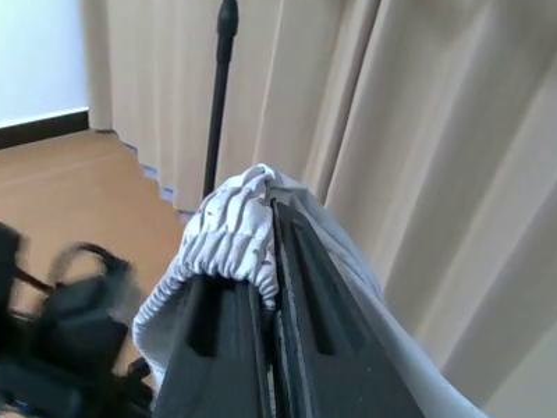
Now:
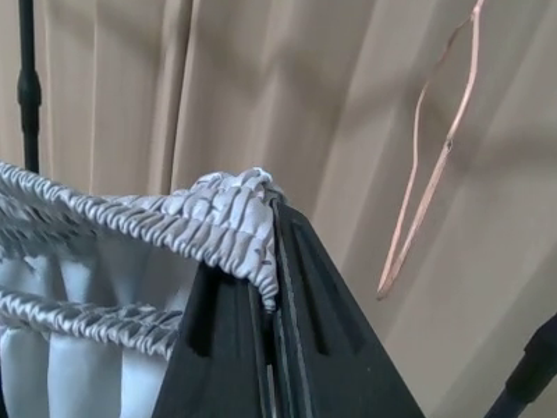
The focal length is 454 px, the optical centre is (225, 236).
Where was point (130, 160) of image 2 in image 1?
[305, 99]
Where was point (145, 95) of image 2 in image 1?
[331, 32]
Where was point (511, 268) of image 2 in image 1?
out of view
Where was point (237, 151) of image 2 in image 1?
[422, 93]
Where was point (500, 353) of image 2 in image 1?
out of view
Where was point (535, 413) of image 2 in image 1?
out of view
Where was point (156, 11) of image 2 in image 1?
out of view
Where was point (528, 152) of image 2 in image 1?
out of view
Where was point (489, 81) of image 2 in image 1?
out of view
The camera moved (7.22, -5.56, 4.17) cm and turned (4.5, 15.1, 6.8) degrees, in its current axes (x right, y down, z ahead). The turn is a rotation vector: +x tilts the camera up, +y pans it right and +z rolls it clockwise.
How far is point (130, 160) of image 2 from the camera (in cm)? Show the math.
In image 1: (305, 99)
Lens distortion: small
Corrected for the turn = (305, 99) rotated by (-4.5, -15.1, -6.8) degrees = (170, 137)
Shift in x = 170 - 130 = 40 px
Pixels from centre = 170 - 225 = -55 px
Depth = (focal length × move right - pixels from centre × move ahead) / shift = (454 × 7.22 - (-55) × 4.17) / 40 = (3277.88 - (-229.35)) / 40 = 3507.23 / 40 = 87.7 cm
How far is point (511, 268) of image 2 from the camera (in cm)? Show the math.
In image 1: out of view, so can't triangulate
Depth ≈ 61.6 cm
